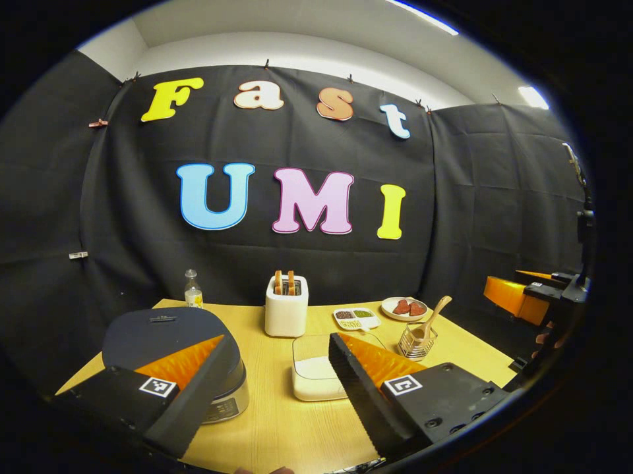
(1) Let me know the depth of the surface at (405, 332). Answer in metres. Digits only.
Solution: 0.487
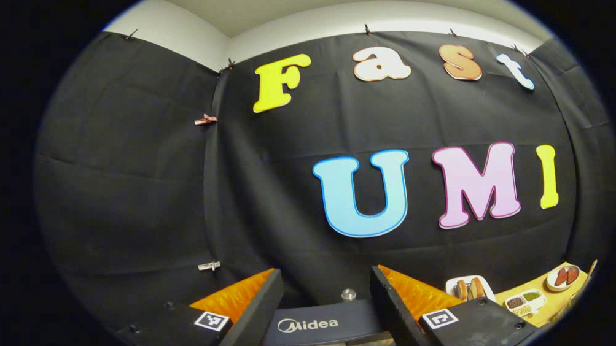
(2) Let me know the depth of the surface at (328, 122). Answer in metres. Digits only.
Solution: 0.707
